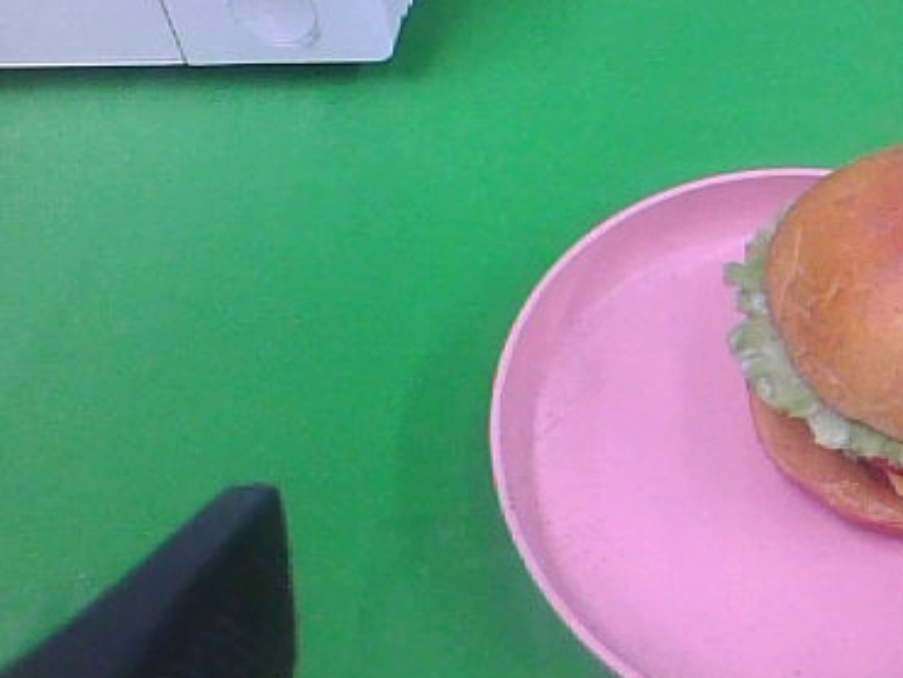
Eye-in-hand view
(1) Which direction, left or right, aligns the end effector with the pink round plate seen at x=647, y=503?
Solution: Going by the photo, right.
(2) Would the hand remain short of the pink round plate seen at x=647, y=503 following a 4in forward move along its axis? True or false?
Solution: true
